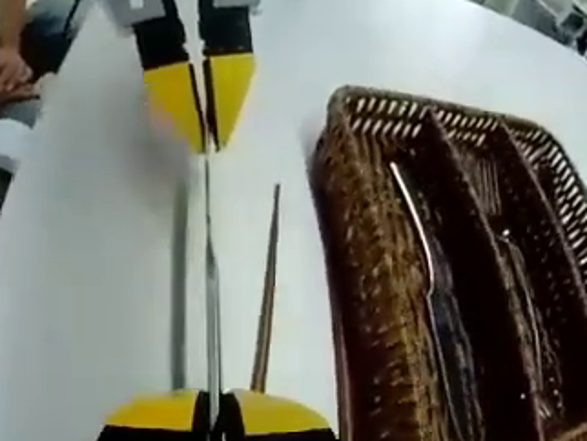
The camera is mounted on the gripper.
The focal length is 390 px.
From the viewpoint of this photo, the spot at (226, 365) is 0.185 m away.
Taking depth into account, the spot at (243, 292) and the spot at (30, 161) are 0.175 m apart.
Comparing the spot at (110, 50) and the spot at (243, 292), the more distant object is the spot at (110, 50).
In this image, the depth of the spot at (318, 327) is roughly 0.209 m.
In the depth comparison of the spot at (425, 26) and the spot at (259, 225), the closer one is the spot at (259, 225).
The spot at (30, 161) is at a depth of 0.223 m.
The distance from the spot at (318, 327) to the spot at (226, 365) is 0.055 m.
